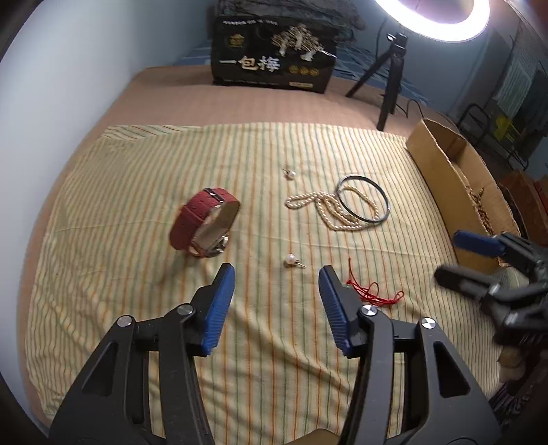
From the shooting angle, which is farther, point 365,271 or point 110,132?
point 110,132

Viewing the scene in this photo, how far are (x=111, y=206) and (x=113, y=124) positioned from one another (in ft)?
0.636

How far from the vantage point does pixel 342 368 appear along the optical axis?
0.134 metres

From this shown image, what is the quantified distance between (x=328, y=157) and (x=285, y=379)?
0.248m

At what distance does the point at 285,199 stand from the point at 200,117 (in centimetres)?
19.1

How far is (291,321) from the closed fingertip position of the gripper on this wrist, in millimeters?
56

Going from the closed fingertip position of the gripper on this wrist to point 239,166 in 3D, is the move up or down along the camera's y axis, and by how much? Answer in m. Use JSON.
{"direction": "up", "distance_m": 0.090}

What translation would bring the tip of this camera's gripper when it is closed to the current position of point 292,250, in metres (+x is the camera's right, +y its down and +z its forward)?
(0.016, -0.005, 0.054)

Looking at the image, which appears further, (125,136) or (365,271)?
(125,136)

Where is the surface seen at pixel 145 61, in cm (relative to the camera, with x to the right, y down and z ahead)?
(-34.0, -40.7, 36.1)

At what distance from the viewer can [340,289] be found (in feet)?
0.297

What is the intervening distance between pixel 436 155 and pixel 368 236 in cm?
16.9

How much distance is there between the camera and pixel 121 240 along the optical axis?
0.163m

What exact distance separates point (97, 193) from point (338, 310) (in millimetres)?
266

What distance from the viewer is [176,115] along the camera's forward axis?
0.277 m

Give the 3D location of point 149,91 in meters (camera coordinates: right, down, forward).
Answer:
(-0.256, -0.256, 0.321)

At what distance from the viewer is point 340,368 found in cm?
13.4

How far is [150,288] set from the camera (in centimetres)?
14.8

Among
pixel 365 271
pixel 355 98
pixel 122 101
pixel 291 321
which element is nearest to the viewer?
pixel 291 321

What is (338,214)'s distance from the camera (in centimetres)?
20.9

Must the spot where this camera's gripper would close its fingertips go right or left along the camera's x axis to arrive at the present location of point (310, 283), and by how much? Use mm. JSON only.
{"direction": "right", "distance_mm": 30}

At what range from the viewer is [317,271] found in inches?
6.96

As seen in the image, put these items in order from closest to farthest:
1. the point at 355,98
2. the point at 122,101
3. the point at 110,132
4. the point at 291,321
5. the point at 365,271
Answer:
the point at 291,321
the point at 365,271
the point at 110,132
the point at 122,101
the point at 355,98

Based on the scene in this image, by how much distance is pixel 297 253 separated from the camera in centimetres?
18.4

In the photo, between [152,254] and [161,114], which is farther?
[161,114]

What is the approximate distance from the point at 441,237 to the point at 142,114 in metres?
0.486

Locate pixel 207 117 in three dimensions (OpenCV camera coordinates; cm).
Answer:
(-10.0, -14.7, 27.9)
